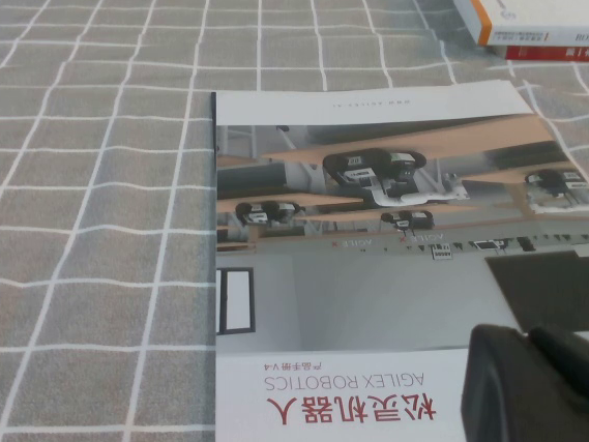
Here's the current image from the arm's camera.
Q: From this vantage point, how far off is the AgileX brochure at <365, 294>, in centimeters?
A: 28 cm
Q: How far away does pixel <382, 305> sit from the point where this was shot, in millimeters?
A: 279 mm
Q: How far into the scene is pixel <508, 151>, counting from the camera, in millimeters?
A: 365 mm
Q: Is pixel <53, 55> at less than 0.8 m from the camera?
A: yes
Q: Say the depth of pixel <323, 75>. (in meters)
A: 0.45 m
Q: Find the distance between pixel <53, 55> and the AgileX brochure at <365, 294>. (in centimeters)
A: 34 cm
